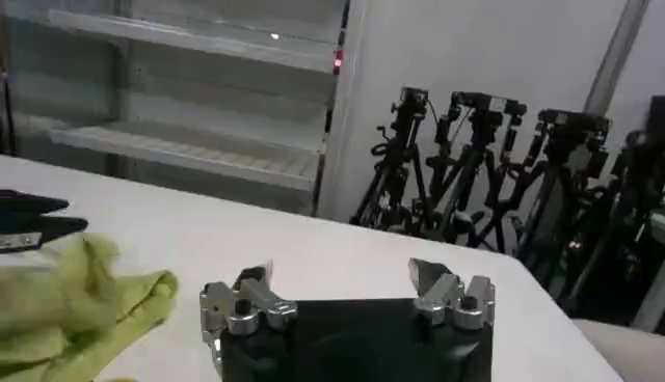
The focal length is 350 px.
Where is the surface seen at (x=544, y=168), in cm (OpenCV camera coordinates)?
(72.2, -10.0, 118.4)

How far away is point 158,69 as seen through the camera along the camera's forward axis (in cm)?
139.2

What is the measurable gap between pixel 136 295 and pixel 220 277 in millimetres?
92

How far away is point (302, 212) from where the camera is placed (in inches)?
58.17

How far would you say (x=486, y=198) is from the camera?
1.302 meters

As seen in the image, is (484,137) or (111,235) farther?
(484,137)

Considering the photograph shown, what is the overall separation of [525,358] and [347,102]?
118.5 centimetres

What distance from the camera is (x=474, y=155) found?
1173 mm

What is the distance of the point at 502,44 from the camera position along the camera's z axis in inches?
56.12

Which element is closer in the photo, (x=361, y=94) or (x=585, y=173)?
(x=585, y=173)

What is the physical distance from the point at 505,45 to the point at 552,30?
0.189 meters

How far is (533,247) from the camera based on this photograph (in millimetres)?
1145

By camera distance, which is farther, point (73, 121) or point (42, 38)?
point (73, 121)

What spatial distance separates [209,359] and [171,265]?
0.167 meters

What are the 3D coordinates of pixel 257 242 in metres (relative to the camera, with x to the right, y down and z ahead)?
(-0.120, 0.067, 0.521)

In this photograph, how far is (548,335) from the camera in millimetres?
419

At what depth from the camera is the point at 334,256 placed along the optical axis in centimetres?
51.8

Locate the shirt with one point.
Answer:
(72, 310)
